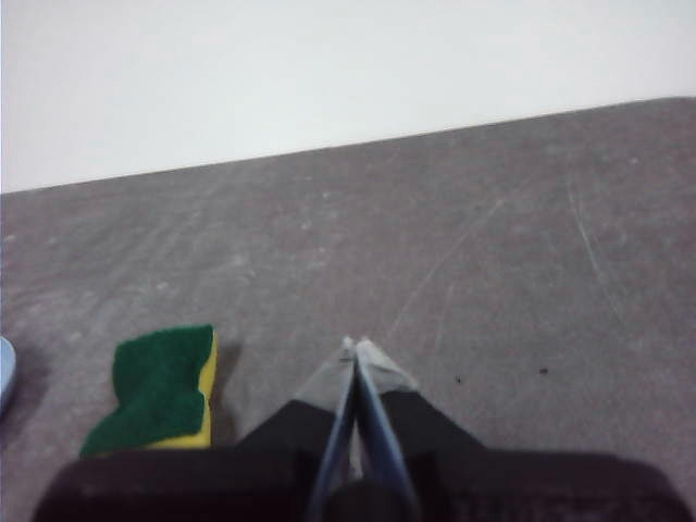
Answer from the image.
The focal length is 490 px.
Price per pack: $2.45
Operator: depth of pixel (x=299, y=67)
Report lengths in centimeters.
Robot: The distance from the camera to pixel (x=299, y=67) is 73.7 cm.
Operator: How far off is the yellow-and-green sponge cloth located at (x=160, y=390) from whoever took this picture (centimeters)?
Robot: The yellow-and-green sponge cloth located at (x=160, y=390) appears at a camera distance of 30.0 cm.
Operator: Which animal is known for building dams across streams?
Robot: The beaver
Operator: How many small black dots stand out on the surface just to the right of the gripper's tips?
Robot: Two dots
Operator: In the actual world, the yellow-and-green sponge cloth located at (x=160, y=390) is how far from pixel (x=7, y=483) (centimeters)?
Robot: The distance of the yellow-and-green sponge cloth located at (x=160, y=390) from pixel (x=7, y=483) is about 10.9 cm.
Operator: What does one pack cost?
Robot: One pack costs $2.45.
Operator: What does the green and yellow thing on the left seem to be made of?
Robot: It seems to be made of yellow foam with a rough green scouring layer on top.
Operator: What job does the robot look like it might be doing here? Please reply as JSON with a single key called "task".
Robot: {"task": "possibly reaching to pick up an item from the surface"}
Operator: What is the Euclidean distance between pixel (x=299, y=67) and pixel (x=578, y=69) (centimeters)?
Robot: Between pixel (x=299, y=67) and pixel (x=578, y=69), the distance is 41.2 cm.
